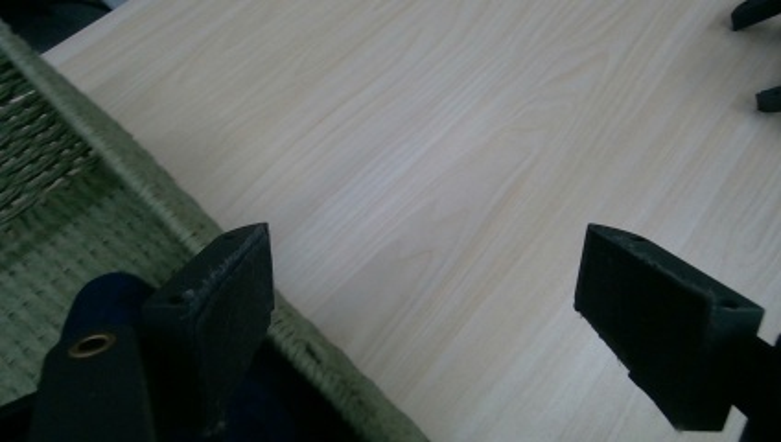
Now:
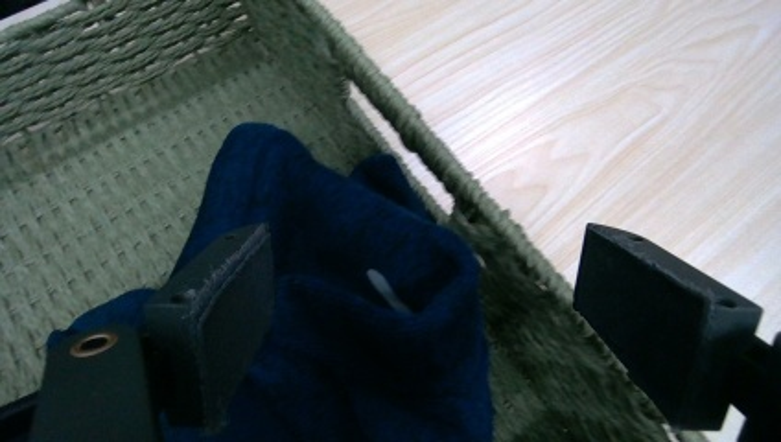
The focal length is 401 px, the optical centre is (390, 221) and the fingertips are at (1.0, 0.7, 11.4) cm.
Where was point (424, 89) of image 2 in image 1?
[303, 171]
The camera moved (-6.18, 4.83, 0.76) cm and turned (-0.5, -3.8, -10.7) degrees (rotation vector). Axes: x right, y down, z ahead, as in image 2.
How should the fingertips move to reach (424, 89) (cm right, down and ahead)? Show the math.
In image 1: (303, 171)
Lens distortion: small
Corrected for the turn = (303, 171) rotated by (0.5, 3.8, 10.7) degrees = (341, 155)
Shift in x = 341 - 424 = -83 px
Pixels from centre = 341 - 390 = -49 px
Depth = (focal length · move right - pixels from centre · move ahead) / shift = (401 · (-6.18) - (-49) · 0.76) / (-83) = (-2478.18 - (-37.24)) / (-83) = -2440.94 / (-83) = 29.4 cm
Right of the camera = (x - centre x) · depth / focal length = (424 - 390) · 29.4 / 401 = 2.5 cm
Down from the camera = (y - centre y) · depth / focal length = (89 - 221) · 29.4 / 401 = -9.7 cm
From the fingertips = (right, down, depth) - fingertips = (2.5, -9.7, 29.4) - (1.0, 0.7, 11.4) = (1.5, -10.4, 18.0) cm
If I closed now, would that point be between the fingertips? no
